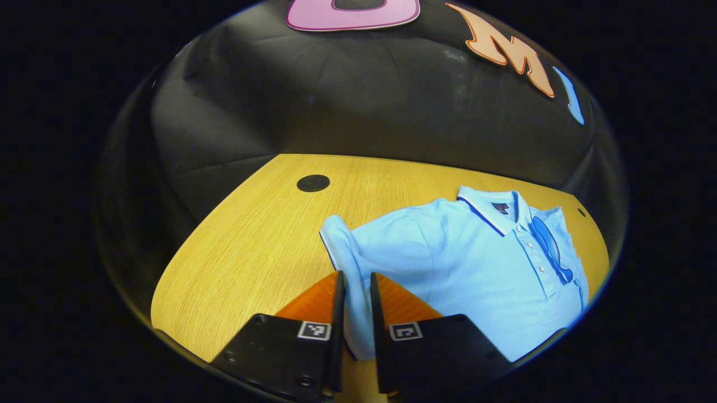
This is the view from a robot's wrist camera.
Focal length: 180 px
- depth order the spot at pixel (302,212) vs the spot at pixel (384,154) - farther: the spot at pixel (384,154)
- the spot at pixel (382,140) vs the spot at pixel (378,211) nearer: the spot at pixel (378,211)
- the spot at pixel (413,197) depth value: 0.266 meters
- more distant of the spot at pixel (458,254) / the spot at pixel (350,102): the spot at pixel (350,102)
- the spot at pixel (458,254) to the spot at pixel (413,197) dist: 0.126 meters
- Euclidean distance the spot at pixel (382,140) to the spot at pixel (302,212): 0.237 meters
